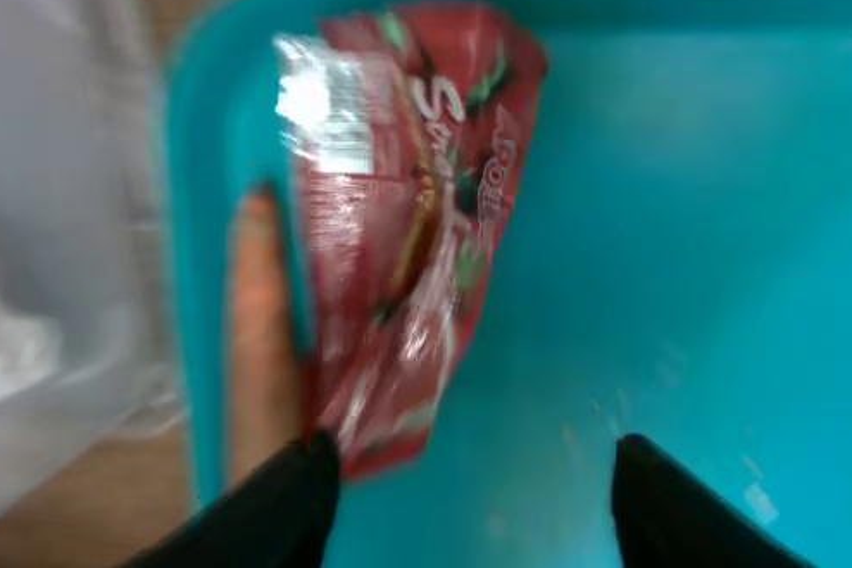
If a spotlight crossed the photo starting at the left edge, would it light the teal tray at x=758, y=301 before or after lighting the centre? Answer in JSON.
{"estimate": "after"}

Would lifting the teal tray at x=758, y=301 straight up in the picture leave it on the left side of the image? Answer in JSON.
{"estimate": "no"}

